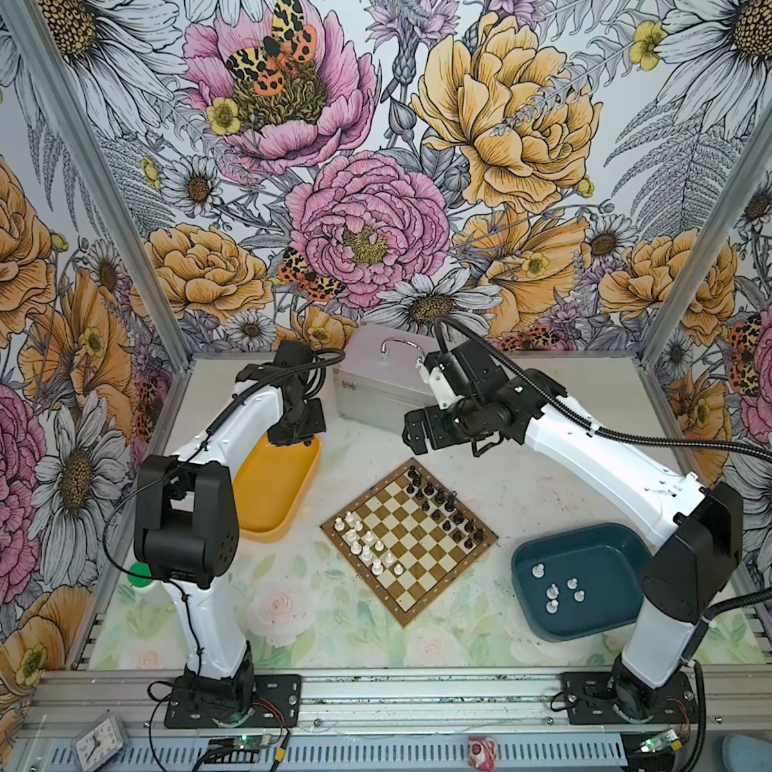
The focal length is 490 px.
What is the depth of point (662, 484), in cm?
48.9
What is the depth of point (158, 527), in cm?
51.5
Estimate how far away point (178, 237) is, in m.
1.04
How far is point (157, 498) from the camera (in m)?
0.51
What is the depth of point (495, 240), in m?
1.05
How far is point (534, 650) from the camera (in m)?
0.80
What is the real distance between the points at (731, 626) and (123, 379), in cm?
123.7
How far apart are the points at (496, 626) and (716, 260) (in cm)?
87.3
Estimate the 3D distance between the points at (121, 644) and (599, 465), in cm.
80.5
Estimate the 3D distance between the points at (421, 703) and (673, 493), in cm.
53.2
